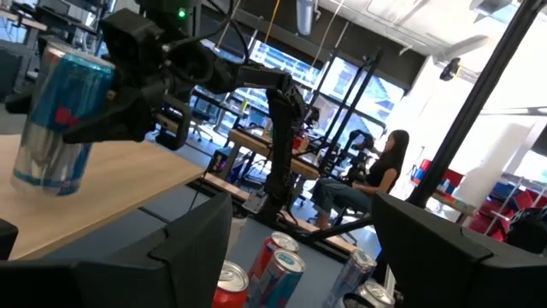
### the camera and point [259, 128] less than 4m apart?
yes

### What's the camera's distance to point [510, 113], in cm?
408.1cm

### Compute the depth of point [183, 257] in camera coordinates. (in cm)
6.5cm

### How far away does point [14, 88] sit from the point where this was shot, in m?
2.969m

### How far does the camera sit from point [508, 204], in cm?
388.0cm

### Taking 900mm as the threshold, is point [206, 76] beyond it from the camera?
no

